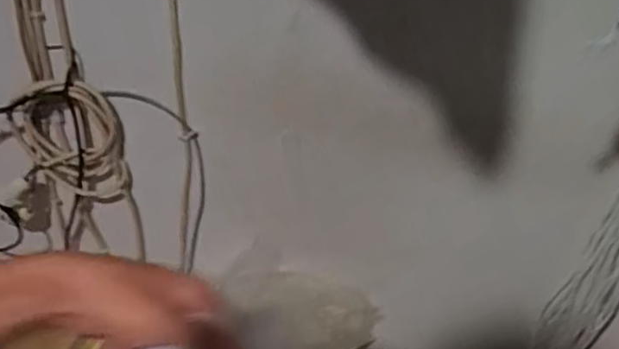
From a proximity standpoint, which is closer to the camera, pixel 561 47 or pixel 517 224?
pixel 561 47

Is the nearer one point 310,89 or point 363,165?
point 310,89

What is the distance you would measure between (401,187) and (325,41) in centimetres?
34.8

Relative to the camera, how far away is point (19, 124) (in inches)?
39.56

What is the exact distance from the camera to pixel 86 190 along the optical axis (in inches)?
44.64

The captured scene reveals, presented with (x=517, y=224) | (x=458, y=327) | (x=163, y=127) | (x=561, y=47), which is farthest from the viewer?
(x=458, y=327)

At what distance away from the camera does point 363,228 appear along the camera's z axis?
1181 mm

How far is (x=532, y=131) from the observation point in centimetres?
102.5

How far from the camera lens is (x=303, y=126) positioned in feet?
3.553

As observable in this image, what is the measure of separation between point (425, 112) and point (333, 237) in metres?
0.287

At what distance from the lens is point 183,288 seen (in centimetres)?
42.6

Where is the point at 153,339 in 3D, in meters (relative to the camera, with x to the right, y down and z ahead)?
(-0.102, 0.107, 0.414)

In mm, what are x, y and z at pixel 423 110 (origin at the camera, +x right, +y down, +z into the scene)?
(196, -111, 1091)

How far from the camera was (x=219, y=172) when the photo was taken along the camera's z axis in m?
1.105

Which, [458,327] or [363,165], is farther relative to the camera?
[458,327]

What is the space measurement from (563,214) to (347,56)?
44.7 centimetres

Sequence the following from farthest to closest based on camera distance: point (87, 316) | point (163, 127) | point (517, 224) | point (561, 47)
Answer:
point (517, 224) > point (163, 127) > point (561, 47) > point (87, 316)

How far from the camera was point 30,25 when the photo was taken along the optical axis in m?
0.878

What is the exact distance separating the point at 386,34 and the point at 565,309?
23.23 inches

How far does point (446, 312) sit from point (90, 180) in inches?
29.59

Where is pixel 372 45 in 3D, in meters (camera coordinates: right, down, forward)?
(0.096, -0.197, 0.966)

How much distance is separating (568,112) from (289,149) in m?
0.450

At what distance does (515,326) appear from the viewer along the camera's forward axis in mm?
1217
